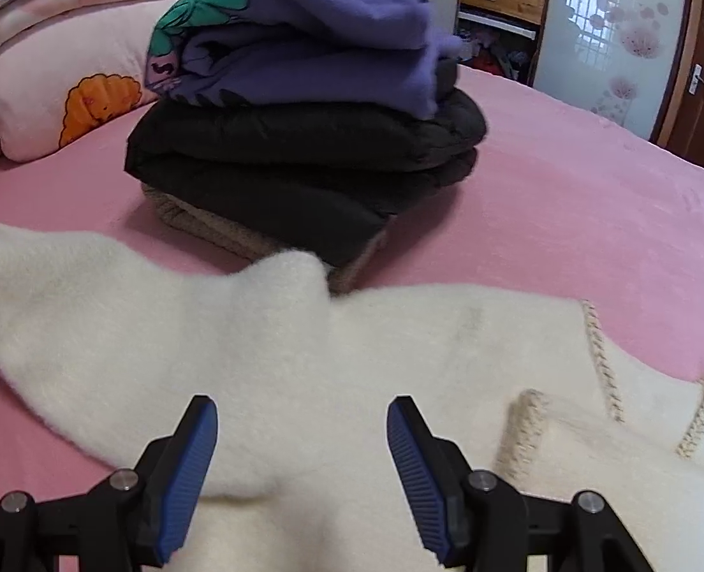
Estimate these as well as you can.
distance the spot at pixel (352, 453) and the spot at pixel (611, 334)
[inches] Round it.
11 inches
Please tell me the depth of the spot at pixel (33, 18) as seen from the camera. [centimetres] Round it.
That's 34 centimetres.
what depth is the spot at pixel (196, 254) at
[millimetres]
The depth is 332 millimetres.
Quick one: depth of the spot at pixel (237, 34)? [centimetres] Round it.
Estimated at 24 centimetres.
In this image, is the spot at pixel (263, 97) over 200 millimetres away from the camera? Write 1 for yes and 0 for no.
1
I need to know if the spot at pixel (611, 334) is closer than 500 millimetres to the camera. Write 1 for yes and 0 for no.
1
